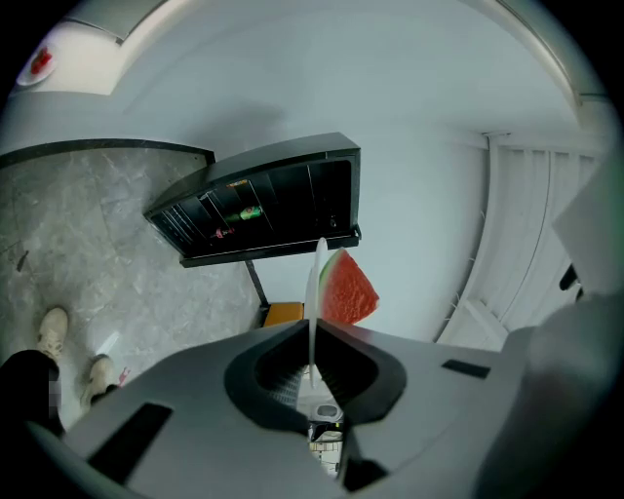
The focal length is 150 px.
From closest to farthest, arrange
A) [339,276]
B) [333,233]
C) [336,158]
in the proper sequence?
1. [339,276]
2. [336,158]
3. [333,233]

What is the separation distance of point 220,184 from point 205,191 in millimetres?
81

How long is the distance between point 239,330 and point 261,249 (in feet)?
3.59

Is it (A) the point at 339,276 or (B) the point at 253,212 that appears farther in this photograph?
(B) the point at 253,212

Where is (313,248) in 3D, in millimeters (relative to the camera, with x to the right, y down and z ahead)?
(5, -8, 691)

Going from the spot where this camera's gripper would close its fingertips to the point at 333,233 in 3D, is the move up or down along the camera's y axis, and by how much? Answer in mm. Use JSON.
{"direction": "up", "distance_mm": 129}

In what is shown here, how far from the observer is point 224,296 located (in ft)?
3.72

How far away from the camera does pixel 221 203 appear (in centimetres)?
70.3

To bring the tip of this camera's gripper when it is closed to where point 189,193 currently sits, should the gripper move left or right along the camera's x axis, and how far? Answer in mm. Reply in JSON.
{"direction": "left", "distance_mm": 505}

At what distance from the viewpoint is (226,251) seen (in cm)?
69.2

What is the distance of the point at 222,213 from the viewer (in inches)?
27.83

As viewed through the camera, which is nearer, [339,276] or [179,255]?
[339,276]

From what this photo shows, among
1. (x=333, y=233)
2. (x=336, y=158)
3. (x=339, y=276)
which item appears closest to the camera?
(x=339, y=276)

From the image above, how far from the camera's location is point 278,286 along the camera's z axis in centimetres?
146.0

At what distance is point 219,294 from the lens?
1082 millimetres

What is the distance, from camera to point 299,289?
1467 mm

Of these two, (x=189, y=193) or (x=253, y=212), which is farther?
(x=253, y=212)

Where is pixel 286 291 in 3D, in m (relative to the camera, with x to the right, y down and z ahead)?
(-0.273, 0.441, 1.486)

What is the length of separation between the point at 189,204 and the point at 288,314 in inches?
52.13

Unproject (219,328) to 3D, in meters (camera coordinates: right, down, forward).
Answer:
(-0.764, 0.657, 1.014)

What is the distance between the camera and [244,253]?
2.274ft

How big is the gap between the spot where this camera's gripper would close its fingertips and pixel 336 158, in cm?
48.2

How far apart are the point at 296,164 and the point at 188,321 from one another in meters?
1.12

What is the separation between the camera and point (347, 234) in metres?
0.66

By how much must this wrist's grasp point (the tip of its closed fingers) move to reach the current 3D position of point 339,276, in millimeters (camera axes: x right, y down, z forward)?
(19, -28, 30)

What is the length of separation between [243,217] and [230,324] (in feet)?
3.32

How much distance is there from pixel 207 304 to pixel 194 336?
9.99 inches
